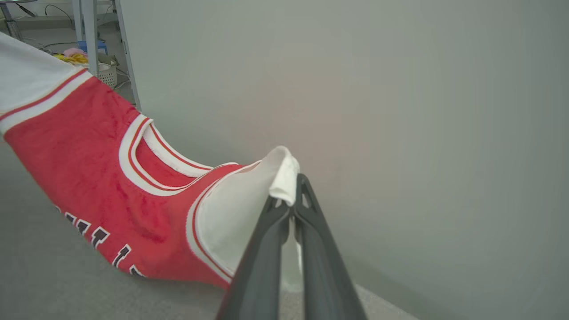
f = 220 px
Estimate the distance from the camera to the spot at pixel column 45, row 301. In m, please. Tell me briefly.
Close to 0.185 m.
